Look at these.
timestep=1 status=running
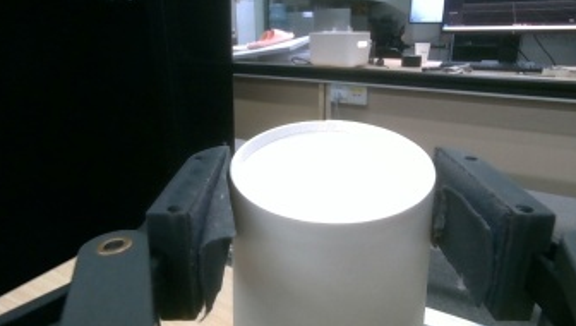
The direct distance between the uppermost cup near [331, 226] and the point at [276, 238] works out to 1.3 cm.
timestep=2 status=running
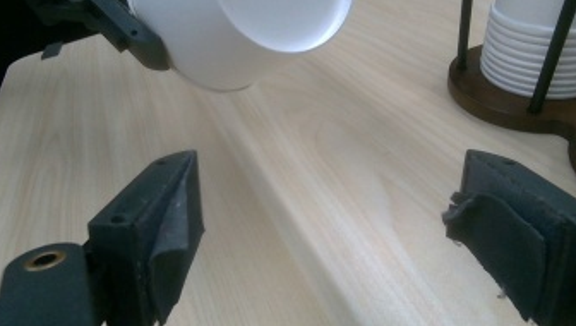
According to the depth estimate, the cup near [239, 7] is 11.5 cm from the camera.
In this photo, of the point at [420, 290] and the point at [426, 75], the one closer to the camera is the point at [420, 290].
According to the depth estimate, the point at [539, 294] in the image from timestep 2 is 7.0 cm from the camera.
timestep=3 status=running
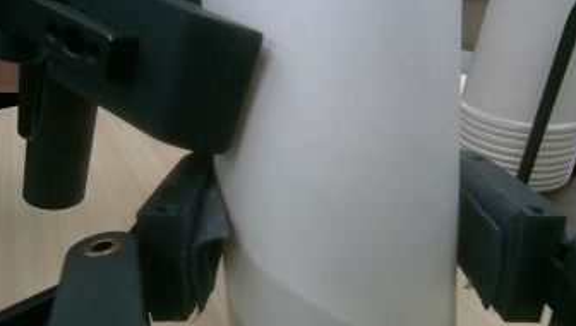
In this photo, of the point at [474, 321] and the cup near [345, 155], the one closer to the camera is the cup near [345, 155].
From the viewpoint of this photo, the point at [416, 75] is 6.3 cm away.
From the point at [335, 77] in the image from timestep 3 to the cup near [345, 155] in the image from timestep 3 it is 1.3 cm.
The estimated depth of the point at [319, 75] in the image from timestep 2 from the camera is 31.9 cm.
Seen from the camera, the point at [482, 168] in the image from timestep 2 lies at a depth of 8.6 cm.
